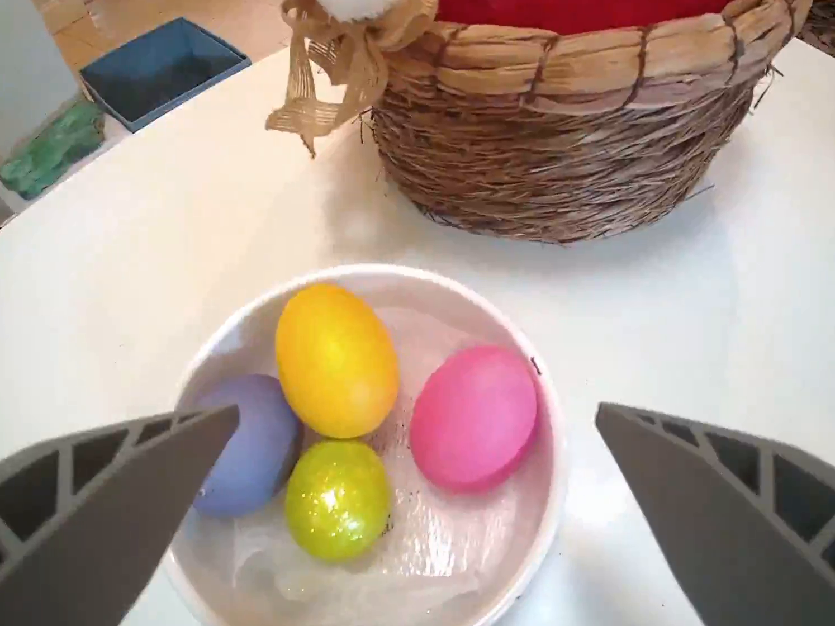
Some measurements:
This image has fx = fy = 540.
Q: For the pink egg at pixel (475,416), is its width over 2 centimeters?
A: Yes.
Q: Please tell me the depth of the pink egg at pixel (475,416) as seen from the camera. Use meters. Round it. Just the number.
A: 0.17
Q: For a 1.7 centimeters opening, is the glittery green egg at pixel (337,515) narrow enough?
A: No.
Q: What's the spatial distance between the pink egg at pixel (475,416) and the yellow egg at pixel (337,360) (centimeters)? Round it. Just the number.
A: 5
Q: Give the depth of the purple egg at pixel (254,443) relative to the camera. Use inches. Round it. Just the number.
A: 7
